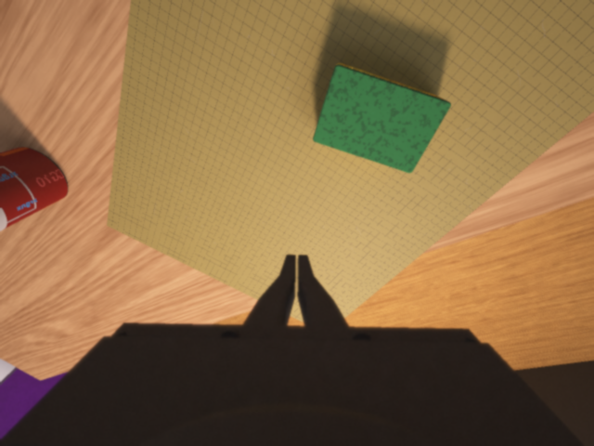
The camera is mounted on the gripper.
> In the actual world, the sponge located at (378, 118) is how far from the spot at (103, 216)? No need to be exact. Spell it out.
thirty-eight centimetres
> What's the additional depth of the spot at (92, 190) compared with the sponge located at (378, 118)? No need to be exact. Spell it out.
fourteen centimetres
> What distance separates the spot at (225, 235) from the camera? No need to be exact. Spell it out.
thirty-five centimetres
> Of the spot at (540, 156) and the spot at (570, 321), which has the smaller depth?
the spot at (540, 156)
